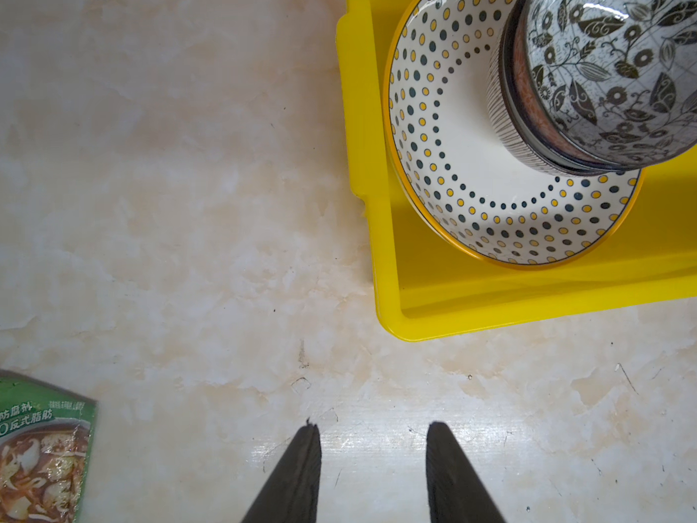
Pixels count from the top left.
Q1. Need depth of the bin at x=559, y=297 from the camera. (Unit: millimetres)
A1. 187 millimeters

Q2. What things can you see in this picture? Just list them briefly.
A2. Yellow bin, dotted dish, stacked bowls, green food packet, gripper fingers

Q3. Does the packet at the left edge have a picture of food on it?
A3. Yes, it does.

Q4. Depth to the spot at x=578, y=513, please. (Unit: millimetres)
A4. 293 millimeters

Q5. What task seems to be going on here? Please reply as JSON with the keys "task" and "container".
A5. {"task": "putting dishes into or taking them out of a bin", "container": "yellow bin"}

Q6. Along the viewing direction, how far away is the spot at x=325, y=321? (Unit: millimetres)
A6. 274 millimeters

